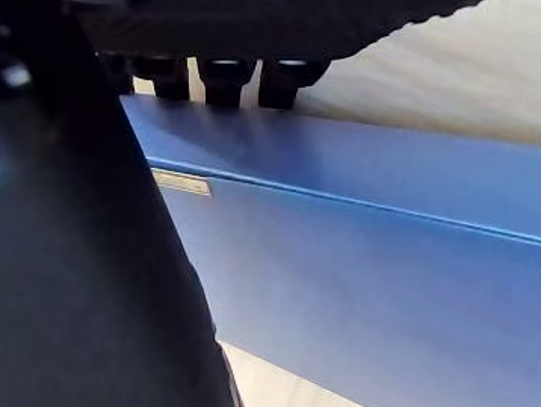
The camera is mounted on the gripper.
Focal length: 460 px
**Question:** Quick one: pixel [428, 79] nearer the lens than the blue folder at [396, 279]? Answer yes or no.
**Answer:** no

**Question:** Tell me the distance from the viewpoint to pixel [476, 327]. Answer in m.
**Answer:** 0.137 m

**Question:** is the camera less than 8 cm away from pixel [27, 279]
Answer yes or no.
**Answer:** yes

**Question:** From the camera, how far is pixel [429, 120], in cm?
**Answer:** 17.8 cm

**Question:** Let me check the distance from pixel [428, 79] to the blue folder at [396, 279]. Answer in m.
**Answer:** 0.075 m

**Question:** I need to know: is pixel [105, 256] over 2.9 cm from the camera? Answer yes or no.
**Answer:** yes

